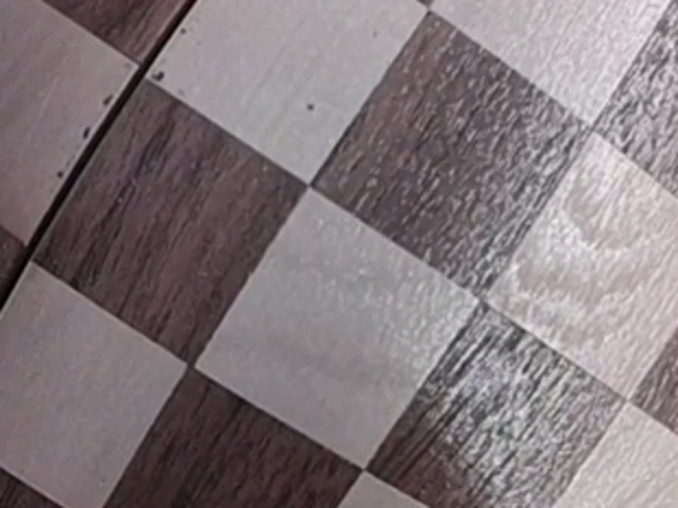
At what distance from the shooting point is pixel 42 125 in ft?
0.346

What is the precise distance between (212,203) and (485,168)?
39mm

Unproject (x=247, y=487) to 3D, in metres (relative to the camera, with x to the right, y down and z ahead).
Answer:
(-0.014, 0.035, 0.111)

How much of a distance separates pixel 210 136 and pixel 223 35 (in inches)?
0.57

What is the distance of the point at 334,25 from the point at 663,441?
83 millimetres

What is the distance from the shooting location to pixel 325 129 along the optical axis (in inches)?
4.23

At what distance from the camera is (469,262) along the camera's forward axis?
0.361 ft

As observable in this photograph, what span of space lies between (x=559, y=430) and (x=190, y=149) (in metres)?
0.069

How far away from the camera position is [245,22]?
10.6 centimetres

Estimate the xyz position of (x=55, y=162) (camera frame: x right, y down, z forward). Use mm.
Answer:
(-41, -13, 106)

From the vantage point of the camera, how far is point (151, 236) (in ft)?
0.352

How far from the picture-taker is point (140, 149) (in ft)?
0.349

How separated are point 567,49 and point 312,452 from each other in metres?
0.071

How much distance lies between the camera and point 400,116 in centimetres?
10.8

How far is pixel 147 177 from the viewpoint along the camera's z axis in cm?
10.7

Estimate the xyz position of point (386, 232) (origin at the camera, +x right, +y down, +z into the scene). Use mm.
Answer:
(7, -3, 109)

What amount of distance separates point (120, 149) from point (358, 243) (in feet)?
0.119

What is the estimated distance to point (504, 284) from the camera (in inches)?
4.35
